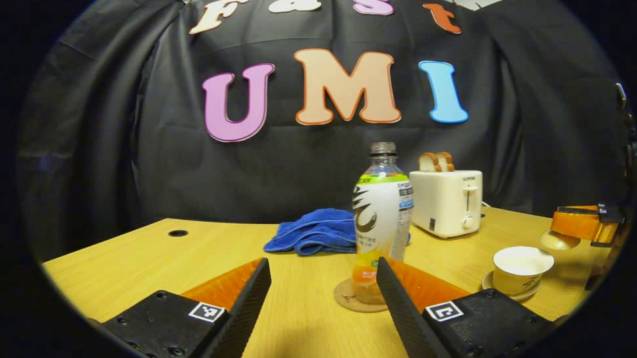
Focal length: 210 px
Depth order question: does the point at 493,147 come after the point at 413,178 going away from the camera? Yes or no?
yes
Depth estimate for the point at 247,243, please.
The point at 247,243 is at a depth of 465 mm.
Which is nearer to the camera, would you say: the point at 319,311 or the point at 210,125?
Comparing the point at 319,311 and the point at 210,125, the smaller distance from the camera belongs to the point at 319,311.
